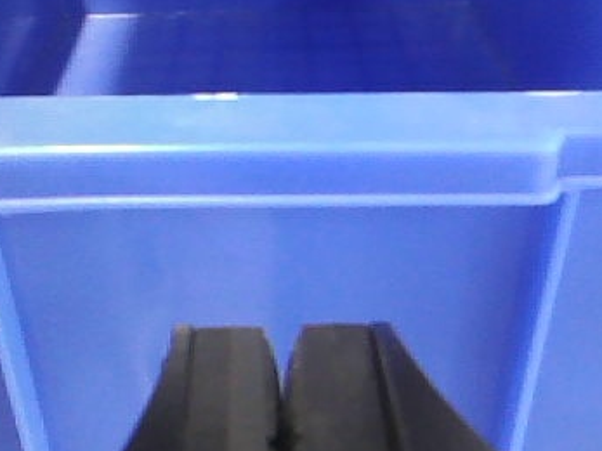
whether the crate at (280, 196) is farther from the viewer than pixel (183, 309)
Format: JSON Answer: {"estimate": false}
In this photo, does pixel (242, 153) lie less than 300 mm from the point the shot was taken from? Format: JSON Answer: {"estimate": true}
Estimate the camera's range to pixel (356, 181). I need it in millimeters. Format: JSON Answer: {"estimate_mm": 186}
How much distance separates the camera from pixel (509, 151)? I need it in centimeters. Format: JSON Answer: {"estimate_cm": 18.2}
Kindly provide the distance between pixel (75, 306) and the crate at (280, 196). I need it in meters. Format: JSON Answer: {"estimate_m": 0.066}
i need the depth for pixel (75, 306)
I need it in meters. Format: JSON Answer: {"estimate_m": 0.218}
